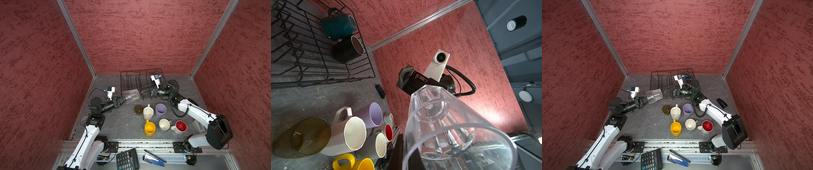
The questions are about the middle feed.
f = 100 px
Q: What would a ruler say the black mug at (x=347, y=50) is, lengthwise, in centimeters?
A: 12.9 centimeters.
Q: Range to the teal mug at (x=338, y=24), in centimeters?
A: 38.5 centimeters.
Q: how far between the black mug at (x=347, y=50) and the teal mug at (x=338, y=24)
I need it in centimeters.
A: 9.8 centimeters.
